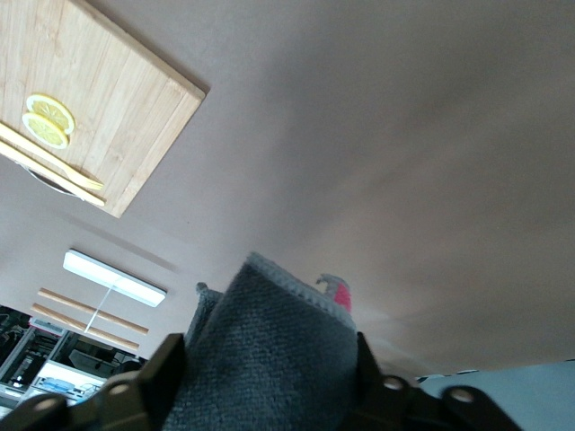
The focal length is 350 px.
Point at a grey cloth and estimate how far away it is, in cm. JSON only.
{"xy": [272, 345], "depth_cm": 13.1}
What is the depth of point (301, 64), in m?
0.35
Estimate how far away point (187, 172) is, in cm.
50.6
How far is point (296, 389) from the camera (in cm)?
12.5
